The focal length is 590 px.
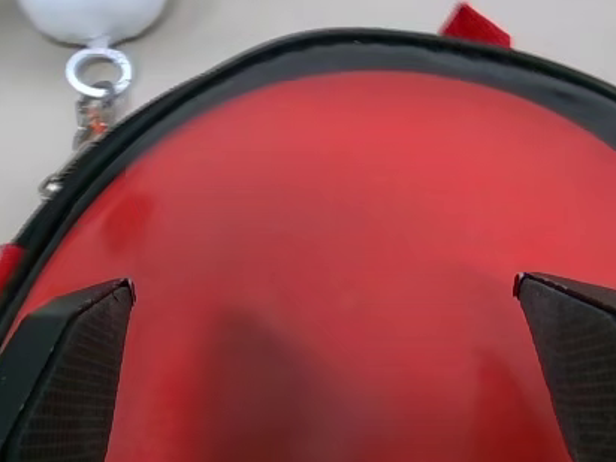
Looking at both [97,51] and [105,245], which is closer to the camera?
[105,245]

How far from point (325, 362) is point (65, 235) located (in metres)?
0.066

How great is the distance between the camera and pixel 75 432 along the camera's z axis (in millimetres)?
72

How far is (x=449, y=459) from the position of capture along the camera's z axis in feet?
0.315

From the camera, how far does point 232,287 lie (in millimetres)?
124

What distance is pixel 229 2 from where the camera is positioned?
251 mm

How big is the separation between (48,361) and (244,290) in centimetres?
5.8

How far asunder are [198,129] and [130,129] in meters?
0.017

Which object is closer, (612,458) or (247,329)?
(612,458)

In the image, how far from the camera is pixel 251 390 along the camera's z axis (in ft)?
0.357

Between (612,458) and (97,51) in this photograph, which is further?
(97,51)

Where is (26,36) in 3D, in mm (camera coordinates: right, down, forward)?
(-113, -78, 228)

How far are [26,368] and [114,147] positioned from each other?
88mm

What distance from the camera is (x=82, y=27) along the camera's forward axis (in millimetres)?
217

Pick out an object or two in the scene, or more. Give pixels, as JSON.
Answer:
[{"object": "short chain", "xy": [82, 123]}]

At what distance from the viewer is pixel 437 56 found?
17.6 cm

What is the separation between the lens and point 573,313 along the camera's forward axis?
90mm

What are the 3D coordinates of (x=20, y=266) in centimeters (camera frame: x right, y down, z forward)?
(-6.0, 0.7, 11.8)
